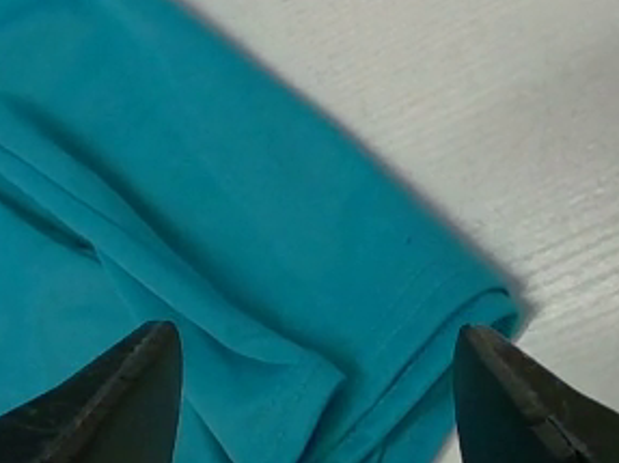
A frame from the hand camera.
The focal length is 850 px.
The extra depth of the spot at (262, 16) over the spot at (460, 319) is 5.8cm.
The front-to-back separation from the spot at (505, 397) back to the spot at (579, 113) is 14.5cm.
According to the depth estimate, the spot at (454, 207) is 26.6cm from the camera.
